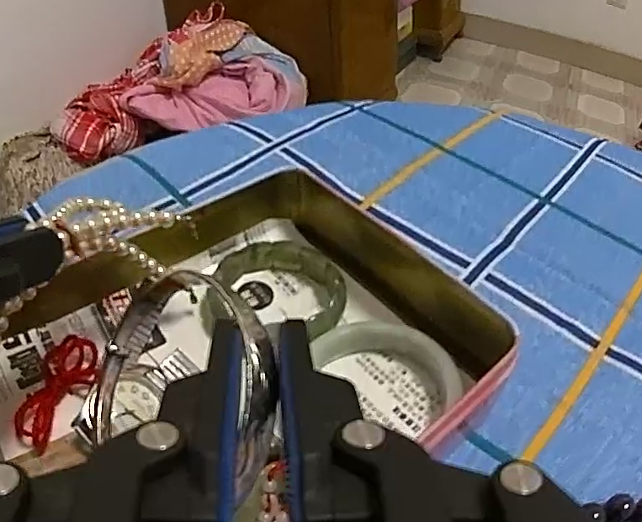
> Find the depth of pixel x=92, y=124.
(A) 105.5cm
(B) 73.6cm
A
> What distance is pixel x=268, y=290 from the camera at?
(A) 4.1cm
(B) 13.9cm
(C) 25.7cm
(D) 7.5cm
C
> Give me the range from the camera to pixel x=50, y=82.
(A) 180.7cm
(B) 107.3cm
(C) 304.3cm
B
> Depth estimate for pixel x=36, y=421, please.
(A) 38.2cm
(B) 19.0cm
B
> What distance separates pixel x=489, y=309 from the camera?
(A) 5.6cm
(B) 10.4cm
(C) 35.7cm
(D) 19.2cm
D
> I want to know how far pixel x=50, y=398 is from the camera.
(A) 140.8cm
(B) 19.7cm
(C) 73.1cm
(D) 38.0cm
B
> Estimate how far from the lens pixel x=442, y=312 is.
(A) 15.2cm
(B) 10.7cm
(C) 30.7cm
(D) 21.6cm
D
